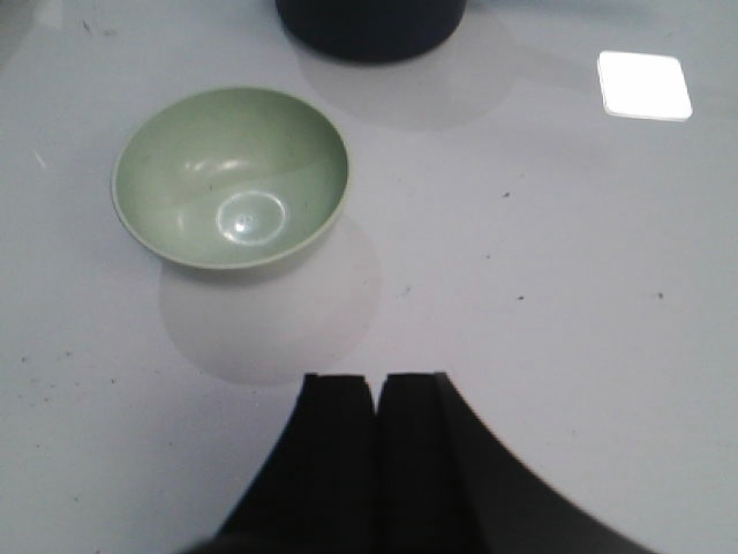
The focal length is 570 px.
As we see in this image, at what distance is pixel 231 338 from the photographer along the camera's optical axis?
336 mm

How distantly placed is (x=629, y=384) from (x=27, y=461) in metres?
0.33

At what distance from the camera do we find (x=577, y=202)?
396mm

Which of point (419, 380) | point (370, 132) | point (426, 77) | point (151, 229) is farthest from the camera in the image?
point (426, 77)

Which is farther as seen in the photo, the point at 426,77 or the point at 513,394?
the point at 426,77

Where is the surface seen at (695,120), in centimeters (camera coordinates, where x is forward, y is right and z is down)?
(44.0, 25.4, -11.0)

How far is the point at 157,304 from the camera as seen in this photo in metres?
0.34

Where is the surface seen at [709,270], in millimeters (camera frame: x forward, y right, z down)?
(371, 223, 5)

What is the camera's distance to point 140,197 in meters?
0.35

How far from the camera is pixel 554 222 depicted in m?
0.39

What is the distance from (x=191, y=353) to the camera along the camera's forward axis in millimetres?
330

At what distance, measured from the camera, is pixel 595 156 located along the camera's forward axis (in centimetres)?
41.7

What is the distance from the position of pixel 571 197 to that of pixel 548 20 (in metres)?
0.19

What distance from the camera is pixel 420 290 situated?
1.167ft

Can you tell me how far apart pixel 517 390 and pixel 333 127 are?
189mm

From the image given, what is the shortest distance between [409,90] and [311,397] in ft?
1.25

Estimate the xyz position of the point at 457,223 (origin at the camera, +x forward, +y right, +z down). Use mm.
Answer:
(383, 62, -27)

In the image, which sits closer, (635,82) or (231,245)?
(231,245)

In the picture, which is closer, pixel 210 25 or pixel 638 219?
pixel 638 219

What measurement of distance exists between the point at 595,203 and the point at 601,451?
17.0 centimetres

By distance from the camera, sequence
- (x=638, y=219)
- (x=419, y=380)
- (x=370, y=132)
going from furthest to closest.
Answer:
(x=370, y=132), (x=638, y=219), (x=419, y=380)

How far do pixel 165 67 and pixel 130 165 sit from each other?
0.14 meters

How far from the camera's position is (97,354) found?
0.33 meters
